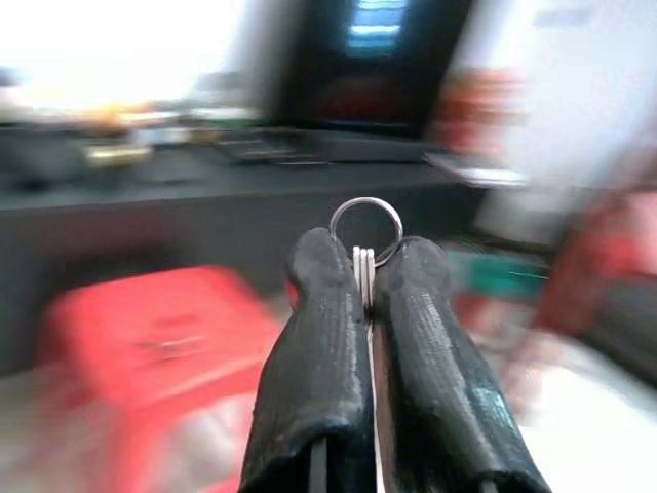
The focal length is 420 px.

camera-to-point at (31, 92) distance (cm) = 79
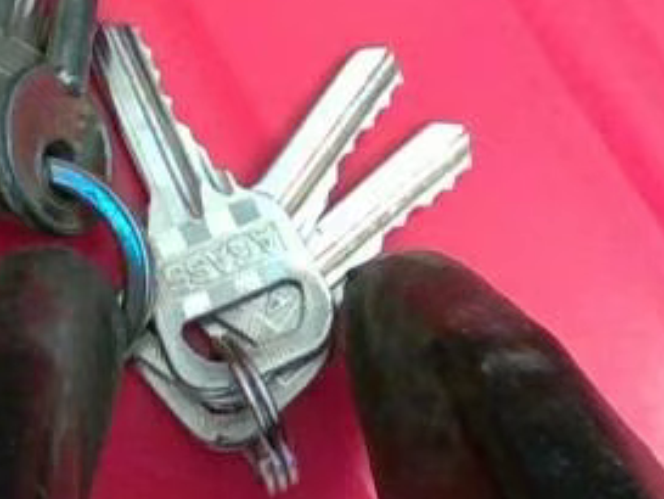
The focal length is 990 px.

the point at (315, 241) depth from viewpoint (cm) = 11
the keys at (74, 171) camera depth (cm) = 11
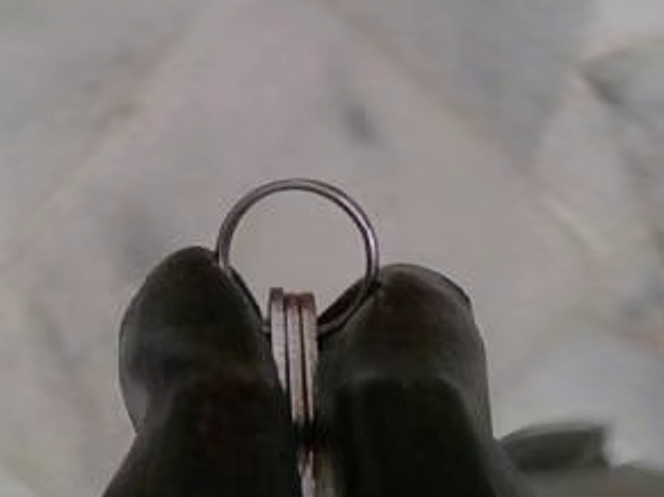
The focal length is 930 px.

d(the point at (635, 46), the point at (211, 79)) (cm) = 28
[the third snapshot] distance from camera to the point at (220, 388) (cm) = 7
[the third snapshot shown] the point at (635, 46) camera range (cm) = 64
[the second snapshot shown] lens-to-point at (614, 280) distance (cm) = 12
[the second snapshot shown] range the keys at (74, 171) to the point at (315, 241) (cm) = 3
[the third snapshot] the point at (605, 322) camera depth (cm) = 62
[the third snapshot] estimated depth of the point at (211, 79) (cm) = 62
